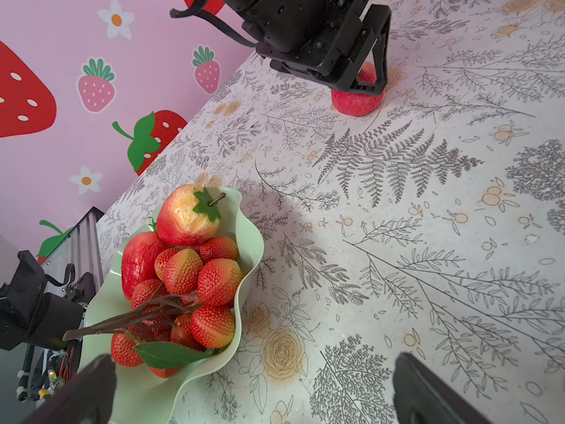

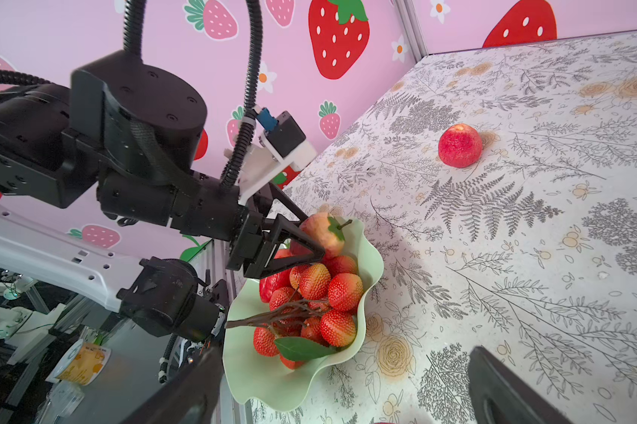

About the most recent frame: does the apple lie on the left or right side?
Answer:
right
